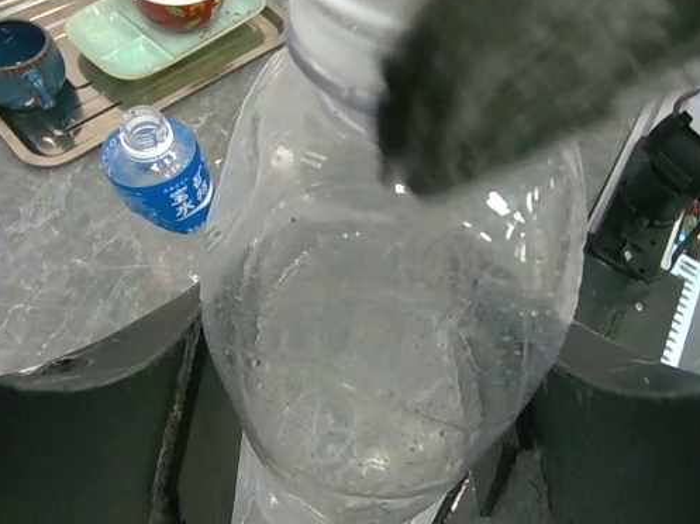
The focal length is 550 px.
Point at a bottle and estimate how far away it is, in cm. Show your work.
Position in the image: (154, 165)
Endpoints: (130, 209), (208, 174)
Size in pixels = sqrt((208 - 130)^2 + (209 - 174)^2) = 85 px
Actual size ≈ 5.7 cm
Depth = focal length * actual size / size in pixels = 550 * 5.7 / 85 = 36.9 cm
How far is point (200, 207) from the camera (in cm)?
39.5
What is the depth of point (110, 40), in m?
0.624
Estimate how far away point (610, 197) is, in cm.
62.0
